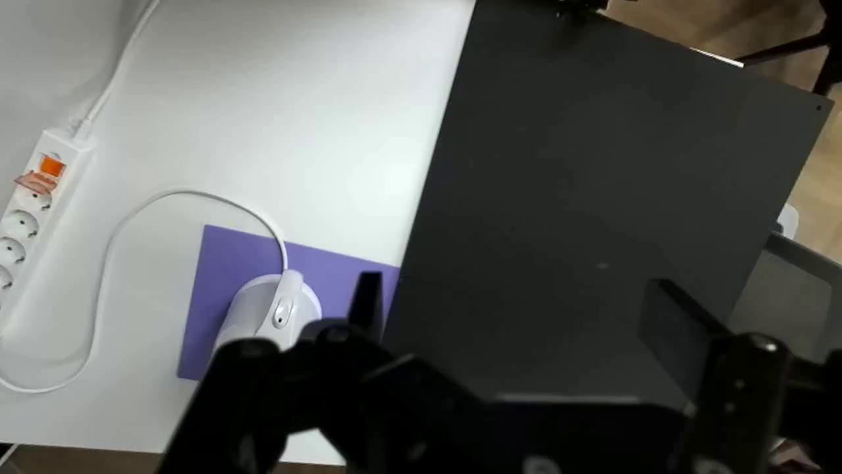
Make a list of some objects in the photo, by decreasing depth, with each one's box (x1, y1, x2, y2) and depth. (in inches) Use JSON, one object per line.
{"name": "black chair", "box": [728, 232, 842, 362], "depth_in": 34.0}
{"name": "purple mat", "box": [177, 225, 399, 380], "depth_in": 27.7}
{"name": "white power strip", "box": [0, 129, 95, 332], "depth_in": 23.5}

